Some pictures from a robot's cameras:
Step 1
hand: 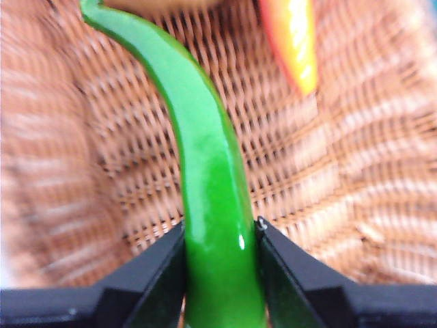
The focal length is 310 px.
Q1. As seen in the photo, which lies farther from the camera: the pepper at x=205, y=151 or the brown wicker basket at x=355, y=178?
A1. brown wicker basket

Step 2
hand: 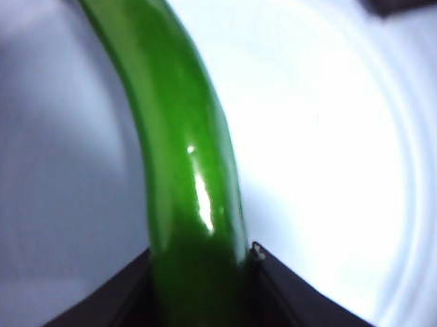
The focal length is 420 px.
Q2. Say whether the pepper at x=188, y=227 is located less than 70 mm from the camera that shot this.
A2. No

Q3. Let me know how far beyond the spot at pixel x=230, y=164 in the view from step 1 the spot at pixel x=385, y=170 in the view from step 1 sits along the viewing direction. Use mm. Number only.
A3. 60

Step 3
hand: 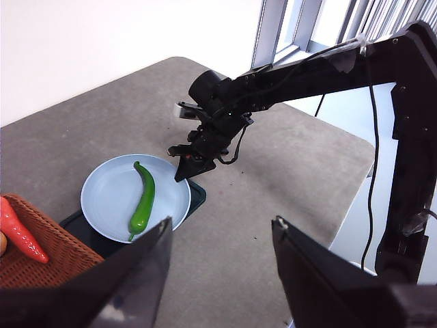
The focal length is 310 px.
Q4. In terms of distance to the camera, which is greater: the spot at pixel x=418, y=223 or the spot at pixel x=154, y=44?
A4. spot at pixel x=154, y=44

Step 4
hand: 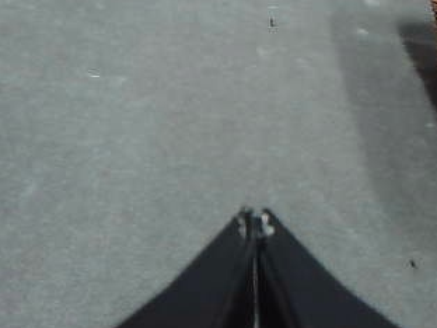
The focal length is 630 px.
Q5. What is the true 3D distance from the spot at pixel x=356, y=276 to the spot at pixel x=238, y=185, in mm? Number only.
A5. 78

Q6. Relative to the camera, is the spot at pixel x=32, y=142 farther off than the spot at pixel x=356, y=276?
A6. Yes

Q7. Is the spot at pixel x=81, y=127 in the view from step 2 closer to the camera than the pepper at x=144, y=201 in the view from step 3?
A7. Yes

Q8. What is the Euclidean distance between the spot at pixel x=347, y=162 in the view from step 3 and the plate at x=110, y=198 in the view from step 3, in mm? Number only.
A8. 605

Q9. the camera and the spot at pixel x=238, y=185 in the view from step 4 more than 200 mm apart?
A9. Yes

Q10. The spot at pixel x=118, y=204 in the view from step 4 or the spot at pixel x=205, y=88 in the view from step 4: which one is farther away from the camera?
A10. spot at pixel x=205, y=88 in the view from step 4

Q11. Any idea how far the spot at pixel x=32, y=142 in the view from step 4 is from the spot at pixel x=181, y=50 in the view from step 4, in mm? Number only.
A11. 143

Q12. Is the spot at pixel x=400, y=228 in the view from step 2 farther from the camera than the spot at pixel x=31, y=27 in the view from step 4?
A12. No

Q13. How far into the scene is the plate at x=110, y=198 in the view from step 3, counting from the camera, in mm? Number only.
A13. 642

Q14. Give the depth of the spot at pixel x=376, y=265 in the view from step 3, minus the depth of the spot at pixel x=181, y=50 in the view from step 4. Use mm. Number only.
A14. 85

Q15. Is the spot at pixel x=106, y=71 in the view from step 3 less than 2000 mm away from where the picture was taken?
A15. Yes

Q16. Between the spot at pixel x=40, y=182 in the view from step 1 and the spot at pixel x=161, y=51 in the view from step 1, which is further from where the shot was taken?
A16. spot at pixel x=40, y=182 in the view from step 1

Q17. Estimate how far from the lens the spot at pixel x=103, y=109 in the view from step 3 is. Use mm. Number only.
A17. 865

